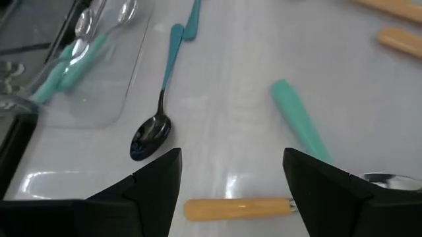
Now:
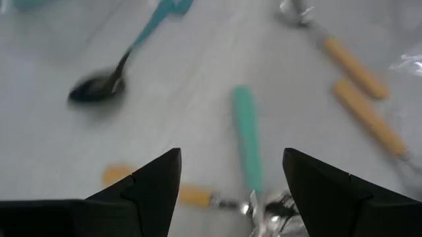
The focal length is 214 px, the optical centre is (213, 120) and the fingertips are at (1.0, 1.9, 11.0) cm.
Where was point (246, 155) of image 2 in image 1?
[308, 147]
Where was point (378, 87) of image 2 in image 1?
out of view
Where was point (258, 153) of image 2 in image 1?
[319, 140]
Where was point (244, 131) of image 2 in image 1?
[296, 123]
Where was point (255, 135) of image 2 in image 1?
[310, 123]
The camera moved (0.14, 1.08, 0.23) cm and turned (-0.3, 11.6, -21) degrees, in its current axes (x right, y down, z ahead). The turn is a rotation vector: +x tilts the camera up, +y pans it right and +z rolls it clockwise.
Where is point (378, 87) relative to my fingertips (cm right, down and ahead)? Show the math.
Same point in image 1: out of view, so can't triangulate
Estimated depth: about 24.6 cm
Right of the camera: about 19.2 cm
Down from the camera: about -3.9 cm
From the fingertips = (right, down, depth) - fingertips = (19.2, -3.9, 24.6) - (1.0, 1.9, 11.0) = (18.2, -5.8, 13.6) cm
Would the fingertips close on that exact spot? no
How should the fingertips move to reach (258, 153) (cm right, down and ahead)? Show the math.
Same point in image 1: (319, 140)
Lens distortion: small, but the shift is too small to rely on once the turn is undone
Estimated depth: about 20.0 cm
Right of the camera = (x - centre x) * depth / focal length = (258 - 213) * 20.0 / 214 = 4.2 cm
Down from the camera = (y - centre y) * depth / focal length = (153 - 120) * 20.0 / 214 = 3.1 cm
From the fingertips = (right, down, depth) - fingertips = (4.2, 3.1, 20.0) - (1.0, 1.9, 11.0) = (3.2, 1.2, 9.0) cm
Would the fingertips close on that exact spot? no
